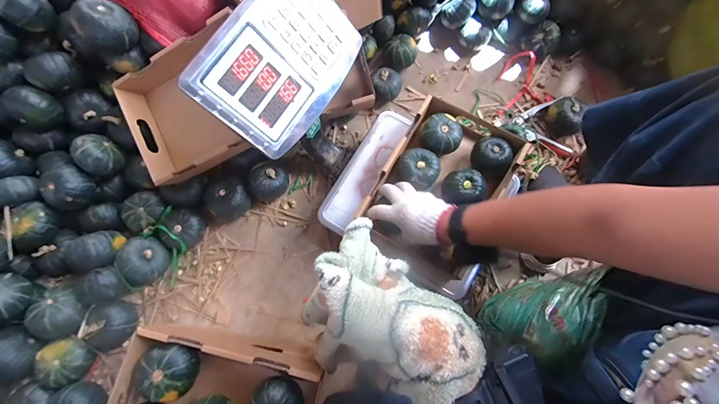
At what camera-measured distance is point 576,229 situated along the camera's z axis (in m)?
0.328

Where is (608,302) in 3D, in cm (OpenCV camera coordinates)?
(36.9, 14.9, 46.1)

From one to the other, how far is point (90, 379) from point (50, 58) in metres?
0.661

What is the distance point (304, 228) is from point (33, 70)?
24.24 inches

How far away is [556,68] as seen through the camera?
2.647 ft

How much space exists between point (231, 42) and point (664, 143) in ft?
1.731

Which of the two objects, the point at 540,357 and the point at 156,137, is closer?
the point at 540,357

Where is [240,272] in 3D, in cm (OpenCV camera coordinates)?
(-27.1, 15.9, 70.5)

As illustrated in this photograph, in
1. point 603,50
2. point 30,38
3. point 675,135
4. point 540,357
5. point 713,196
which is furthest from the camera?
point 603,50

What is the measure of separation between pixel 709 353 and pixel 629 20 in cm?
84.4

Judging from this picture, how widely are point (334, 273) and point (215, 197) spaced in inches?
19.23

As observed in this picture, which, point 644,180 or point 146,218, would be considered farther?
point 146,218

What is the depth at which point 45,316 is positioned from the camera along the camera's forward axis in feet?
2.008

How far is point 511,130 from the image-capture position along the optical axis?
0.707m

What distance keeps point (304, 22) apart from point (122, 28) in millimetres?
418

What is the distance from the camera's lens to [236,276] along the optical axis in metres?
0.703

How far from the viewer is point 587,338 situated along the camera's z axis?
0.451 metres

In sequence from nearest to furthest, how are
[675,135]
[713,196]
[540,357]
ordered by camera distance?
1. [713,196]
2. [675,135]
3. [540,357]

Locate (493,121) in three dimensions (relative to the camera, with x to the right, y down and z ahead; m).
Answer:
(0.332, -0.200, 0.772)

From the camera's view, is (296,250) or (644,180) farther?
(296,250)

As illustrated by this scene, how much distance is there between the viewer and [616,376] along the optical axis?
32.7cm

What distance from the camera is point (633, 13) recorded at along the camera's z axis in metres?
0.724

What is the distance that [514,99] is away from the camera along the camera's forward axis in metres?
0.791
